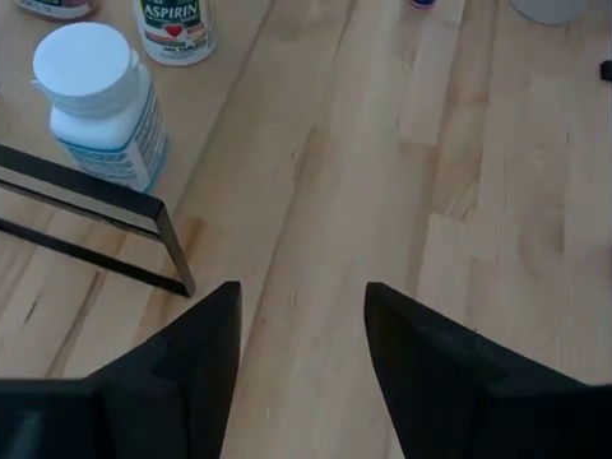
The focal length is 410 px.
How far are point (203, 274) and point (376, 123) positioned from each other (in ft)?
0.81

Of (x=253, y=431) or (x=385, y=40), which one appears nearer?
(x=253, y=431)

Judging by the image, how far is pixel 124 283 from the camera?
13.85 inches

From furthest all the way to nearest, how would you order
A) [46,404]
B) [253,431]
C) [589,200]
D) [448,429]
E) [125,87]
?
[589,200]
[253,431]
[125,87]
[448,429]
[46,404]

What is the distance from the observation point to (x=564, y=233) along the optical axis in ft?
1.45

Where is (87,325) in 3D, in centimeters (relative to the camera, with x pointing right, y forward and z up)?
(-18.6, 33.4, -8.2)

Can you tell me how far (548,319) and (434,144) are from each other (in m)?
0.20

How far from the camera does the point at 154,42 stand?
24.8 centimetres

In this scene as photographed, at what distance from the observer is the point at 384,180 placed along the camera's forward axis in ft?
1.42

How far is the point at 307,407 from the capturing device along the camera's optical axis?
34.2cm

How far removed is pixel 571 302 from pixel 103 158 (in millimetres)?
431

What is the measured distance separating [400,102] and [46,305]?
41.2 cm

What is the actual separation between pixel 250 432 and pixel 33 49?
31.9cm

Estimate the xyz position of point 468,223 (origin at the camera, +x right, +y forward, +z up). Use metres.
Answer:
(0.162, 0.430, 0.006)

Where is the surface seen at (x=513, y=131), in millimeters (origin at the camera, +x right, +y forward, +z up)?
(231, 482, 109)

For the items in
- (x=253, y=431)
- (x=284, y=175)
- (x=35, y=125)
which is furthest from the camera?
(x=284, y=175)

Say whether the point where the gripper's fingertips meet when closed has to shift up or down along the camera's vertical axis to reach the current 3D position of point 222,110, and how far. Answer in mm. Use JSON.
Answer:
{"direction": "up", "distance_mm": 97}

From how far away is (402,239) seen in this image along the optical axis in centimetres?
41.2

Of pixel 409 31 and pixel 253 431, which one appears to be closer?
pixel 253 431

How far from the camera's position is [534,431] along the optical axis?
51mm

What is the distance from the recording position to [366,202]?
42.0 cm

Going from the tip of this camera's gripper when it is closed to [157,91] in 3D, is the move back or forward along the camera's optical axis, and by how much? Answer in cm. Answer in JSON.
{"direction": "forward", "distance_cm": 14.7}

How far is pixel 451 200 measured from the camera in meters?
0.44

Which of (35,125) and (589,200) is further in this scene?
(589,200)

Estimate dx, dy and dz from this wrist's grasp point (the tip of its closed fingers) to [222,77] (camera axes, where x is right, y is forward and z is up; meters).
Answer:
(-0.056, 0.158, 0.120)

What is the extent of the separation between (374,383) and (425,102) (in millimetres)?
309

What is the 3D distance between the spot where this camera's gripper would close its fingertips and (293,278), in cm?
27.1
